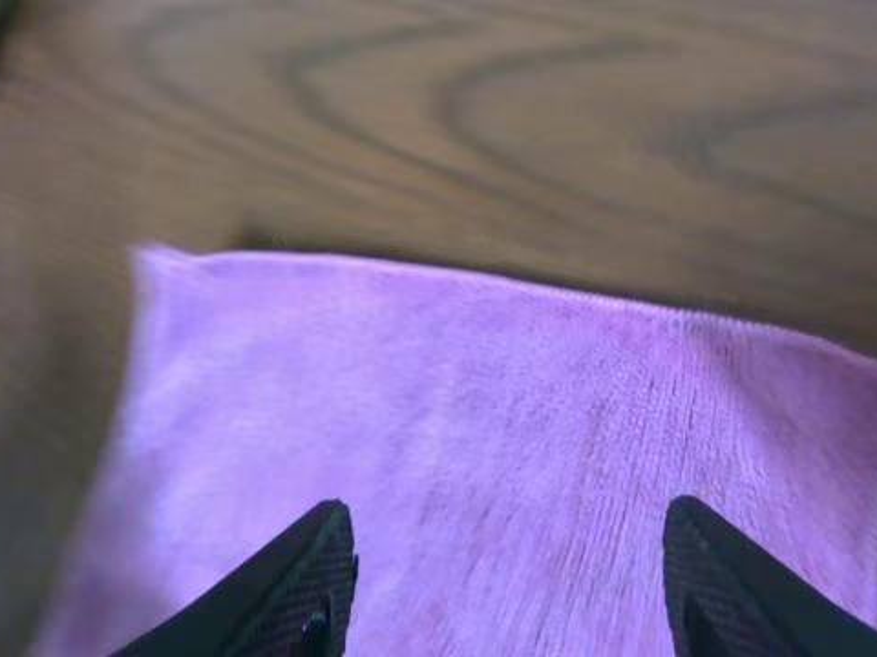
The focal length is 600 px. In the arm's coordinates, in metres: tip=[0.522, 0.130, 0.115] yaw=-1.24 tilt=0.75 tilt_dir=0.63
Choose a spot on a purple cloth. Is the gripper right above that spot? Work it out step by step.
Purple cloth: pixel (503, 409)
Where the gripper would land: (594, 519)
Error right in the picture ≈ -0.033 m
Error up in the picture ≈ 0.039 m
Picture right, in the arm's axes = (cos(yaw), sin(yaw)) = (cos(-1.24), sin(-1.24)) = (0.325, -0.946)
Picture up, in the arm's axes = (-sin(yaw), cos(yaw)) = (0.946, 0.325)
Move = error right · picture right + error up · picture up = -0.033 · (0.325, -0.946) + 0.039 · (0.946, 0.325) = (0.026, 0.044) m
Goal = tip + move = (0.522, 0.130) + (0.026, 0.044) = (0.548, 0.174) m
Length of the move = √(0.026² + 0.044²) = 0.051 m
Lined up (within 0.02 m)? 0.051 ≥ 0.02, so no
